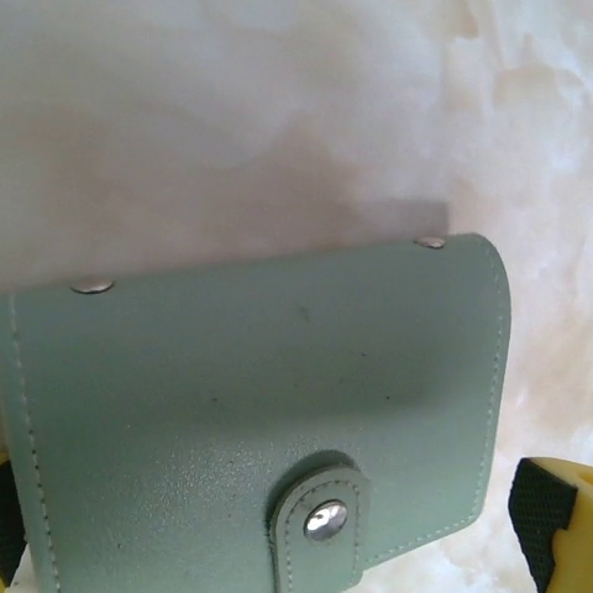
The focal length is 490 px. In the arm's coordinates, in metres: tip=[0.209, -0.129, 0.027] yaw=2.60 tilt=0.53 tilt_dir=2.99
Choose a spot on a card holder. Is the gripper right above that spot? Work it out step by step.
Card holder: at (255, 384)
Going straight down, the gripper lands at: (273, 478)
Gap right in the image ≈ -0.005 m
Gap up in the image ≈ 0.022 m
Image right, in the arm's axes = (cos(yaw), sin(yaw)) = (cos(2.60), sin(2.60)) = (-0.857, 0.516)
Image up, in the arm's axes = (-sin(yaw), cos(yaw)) = (-0.516, -0.857)
Move = gap right · image right + gap up · image up = -0.005 · (-0.857, 0.516) + 0.022 · (-0.516, -0.857) = (-0.007, -0.021) m
Goal = tip + move = (0.209, -0.129) + (-0.007, -0.021) = (0.202, -0.150) m
Distance to move = √((-0.007)² + (-0.021)²) = 0.022 m
Lined up (within 0.02 m)? 0.022 ≥ 0.02, so no
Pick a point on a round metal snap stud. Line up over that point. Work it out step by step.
Round metal snap stud: at (326, 520)
Going straight down, the gripper lands at: (273, 478)
Gap right in the image ≈ 0.009 m
Gap up in the image ≈ -0.010 m
Image right, in the arm's axes = (cos(yaw), sin(yaw)) = (cos(2.60), sin(2.60)) = (-0.857, 0.516)
Image up, in the arm's axes = (-sin(yaw), cos(yaw)) = (-0.516, -0.857)
Move = gap right · image right + gap up · image up = 0.009 · (-0.857, 0.516) + (-0.010) · (-0.516, -0.857) = (-0.003, 0.013) m
Goal = tip + move = (0.209, -0.129) + (-0.003, 0.013) = (0.206, -0.116) m
Distance to move = √((-0.003)² + 0.013²) = 0.013 m
Lined up before the move (within 0.02 m)? 0.013 < 0.02, so yes
